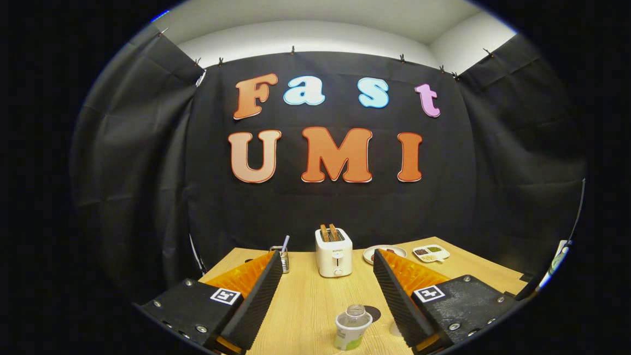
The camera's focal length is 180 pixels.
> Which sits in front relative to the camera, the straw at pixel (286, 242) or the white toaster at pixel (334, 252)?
the white toaster
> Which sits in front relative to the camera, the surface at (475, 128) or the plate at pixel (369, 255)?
the plate at pixel (369, 255)
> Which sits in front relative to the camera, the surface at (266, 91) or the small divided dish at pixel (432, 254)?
the small divided dish at pixel (432, 254)
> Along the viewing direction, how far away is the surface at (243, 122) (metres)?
about 0.859 metres
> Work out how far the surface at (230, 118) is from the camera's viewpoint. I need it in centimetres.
about 85.8 centimetres
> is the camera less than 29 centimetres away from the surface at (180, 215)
no
